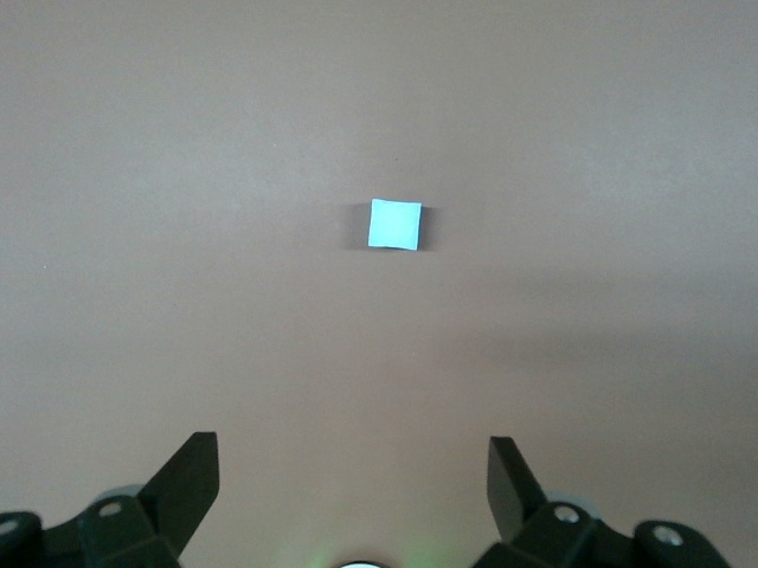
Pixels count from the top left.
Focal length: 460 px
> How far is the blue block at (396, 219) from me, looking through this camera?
approx. 0.569 meters
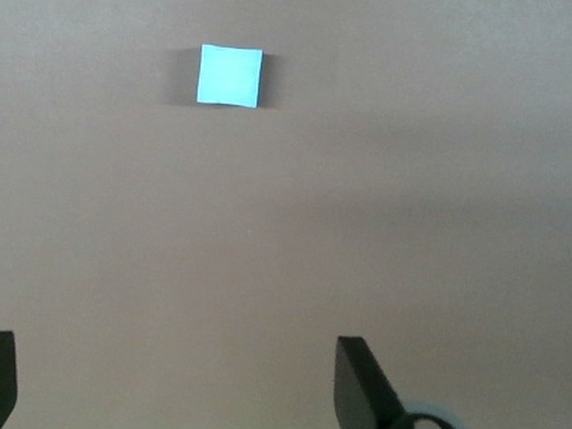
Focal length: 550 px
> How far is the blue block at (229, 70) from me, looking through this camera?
approx. 0.549 meters
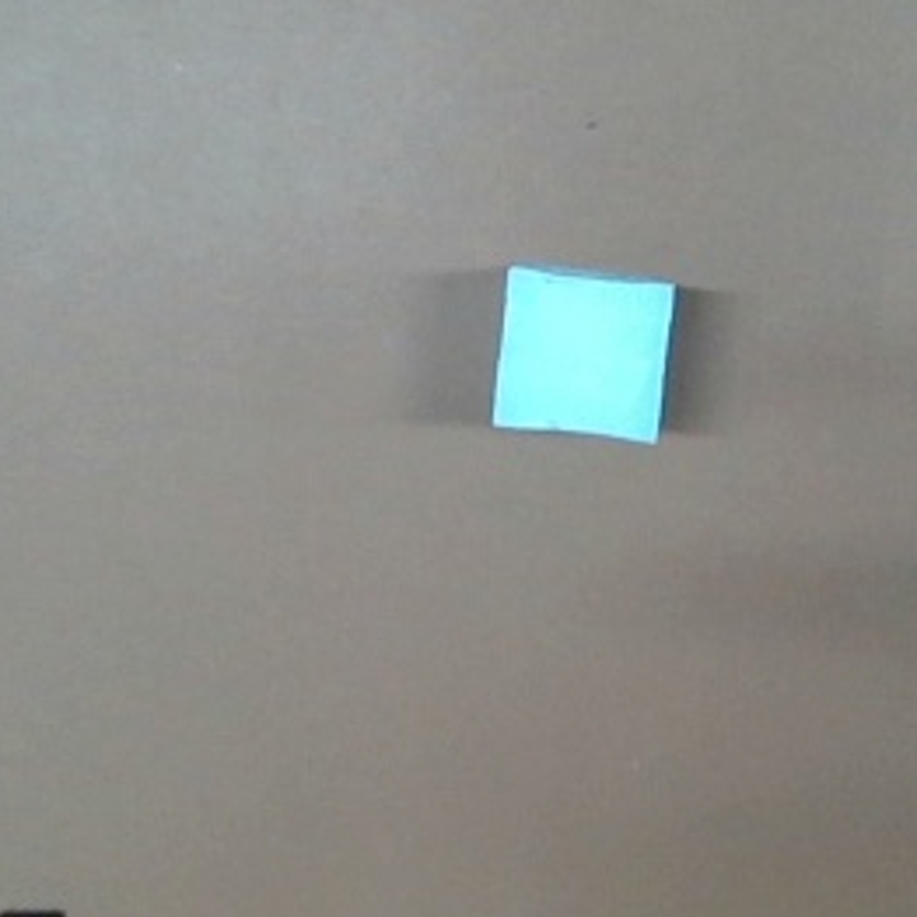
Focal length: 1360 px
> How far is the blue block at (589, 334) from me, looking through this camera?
approx. 0.496 meters
